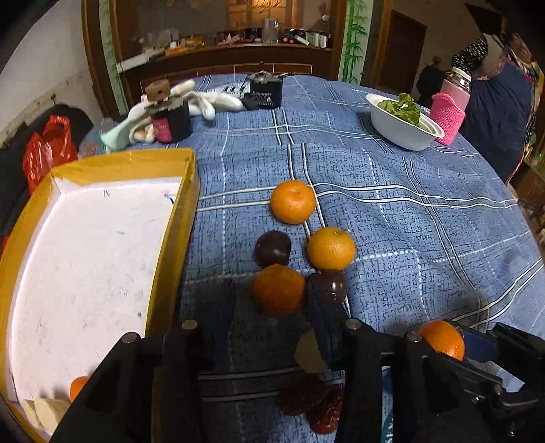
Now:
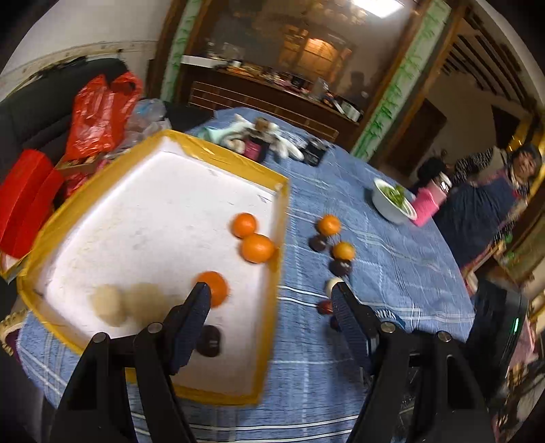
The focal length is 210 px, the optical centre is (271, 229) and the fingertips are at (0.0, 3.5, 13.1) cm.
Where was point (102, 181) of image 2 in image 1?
[6, 268]
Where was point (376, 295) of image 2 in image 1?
[416, 317]
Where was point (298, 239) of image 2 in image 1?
[231, 254]
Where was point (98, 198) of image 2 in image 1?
[14, 289]
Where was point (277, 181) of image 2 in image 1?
[180, 161]
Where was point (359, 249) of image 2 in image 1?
[366, 229]
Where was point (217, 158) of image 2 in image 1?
[105, 172]
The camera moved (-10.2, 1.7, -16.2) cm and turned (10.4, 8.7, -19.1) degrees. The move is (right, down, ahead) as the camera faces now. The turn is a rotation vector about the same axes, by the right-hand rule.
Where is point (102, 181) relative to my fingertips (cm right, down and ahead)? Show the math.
Match in image 1: (6, 268)
Lens distortion: too large to triangulate
Estimated depth: about 18.4 cm
Right of the camera: about -20.1 cm
Down from the camera: about -5.6 cm
Offset = (right, down, depth) - fingertips = (-20.1, -5.6, 18.4) - (0.0, 3.5, 13.1) = (-20.1, -9.1, 5.3) cm
Would closing now pinch that exact spot? no
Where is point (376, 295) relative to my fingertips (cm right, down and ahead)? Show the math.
Match in image 1: (416, 317)
Lens distortion: too large to triangulate
Estimated depth: about 28.2 cm
Right of the camera: about 16.2 cm
Down from the camera: about 10.2 cm
Offset = (right, down, depth) - fingertips = (16.2, 10.2, 28.2) - (0.0, 3.5, 13.1) = (16.2, 6.7, 15.1) cm
Would closing now pinch that exact spot? no
